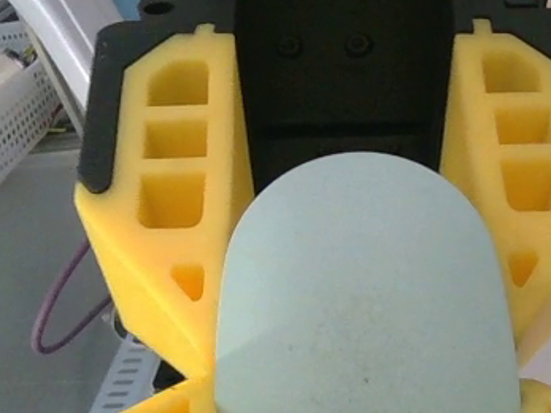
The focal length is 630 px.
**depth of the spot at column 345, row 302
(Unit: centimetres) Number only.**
8.2

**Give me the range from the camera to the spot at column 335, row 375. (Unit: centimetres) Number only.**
7.8

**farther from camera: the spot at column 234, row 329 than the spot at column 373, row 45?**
no

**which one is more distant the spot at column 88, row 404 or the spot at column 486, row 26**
spot at column 88, row 404

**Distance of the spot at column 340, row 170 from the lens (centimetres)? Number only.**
9.3

